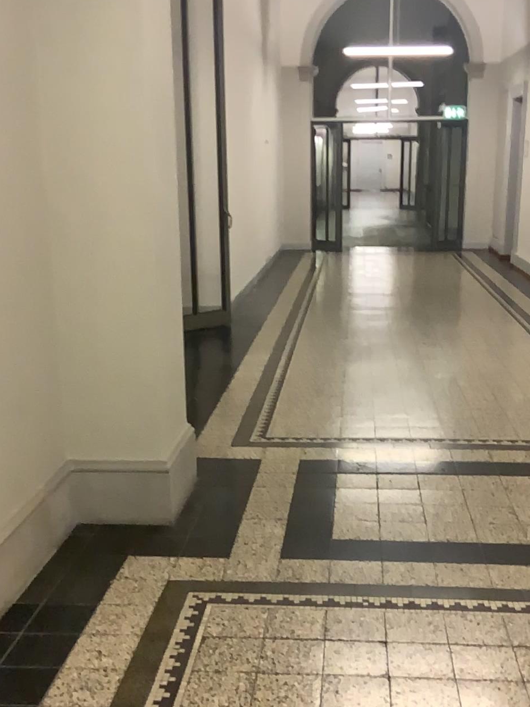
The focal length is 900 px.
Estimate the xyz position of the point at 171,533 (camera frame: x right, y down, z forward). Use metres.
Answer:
(-0.39, 0.76, 3.79)

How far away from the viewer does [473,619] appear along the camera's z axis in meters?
3.02

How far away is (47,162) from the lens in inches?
143

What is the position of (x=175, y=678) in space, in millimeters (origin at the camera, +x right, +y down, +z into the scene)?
(-269, 977, 2699)

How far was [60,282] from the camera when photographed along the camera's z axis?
147 inches

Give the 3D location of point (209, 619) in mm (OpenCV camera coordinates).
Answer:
(-188, 901, 3052)

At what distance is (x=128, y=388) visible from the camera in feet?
12.5

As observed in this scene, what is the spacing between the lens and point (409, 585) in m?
3.27

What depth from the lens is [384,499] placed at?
4.10 meters

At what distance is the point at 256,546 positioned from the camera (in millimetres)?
3633

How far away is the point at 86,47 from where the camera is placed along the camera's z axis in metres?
3.54

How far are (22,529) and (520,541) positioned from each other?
195 cm

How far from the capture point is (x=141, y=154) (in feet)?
11.8
